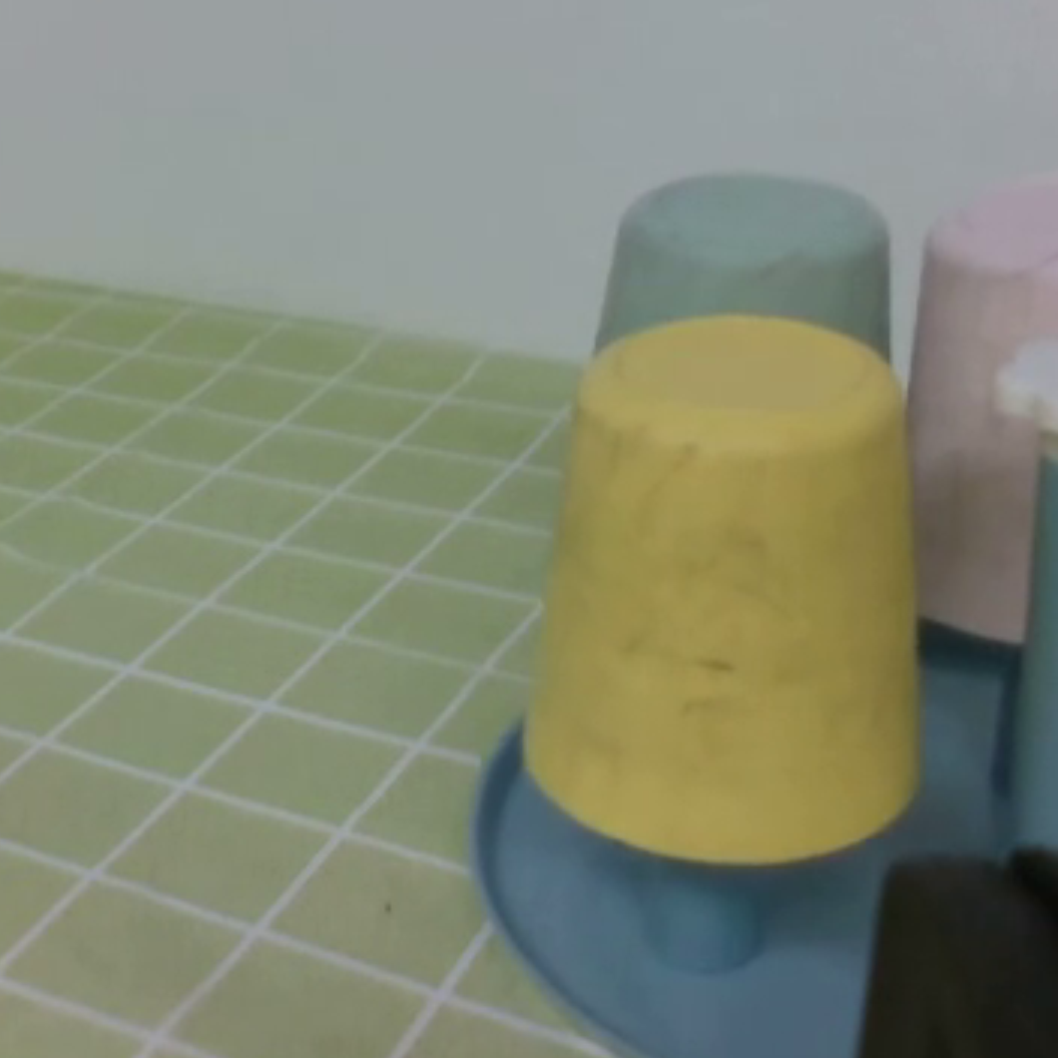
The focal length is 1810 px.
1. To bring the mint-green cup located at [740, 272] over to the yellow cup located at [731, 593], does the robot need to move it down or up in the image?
down
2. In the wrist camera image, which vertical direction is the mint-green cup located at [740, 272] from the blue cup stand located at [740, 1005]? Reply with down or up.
up
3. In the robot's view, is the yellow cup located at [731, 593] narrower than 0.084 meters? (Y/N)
Y.
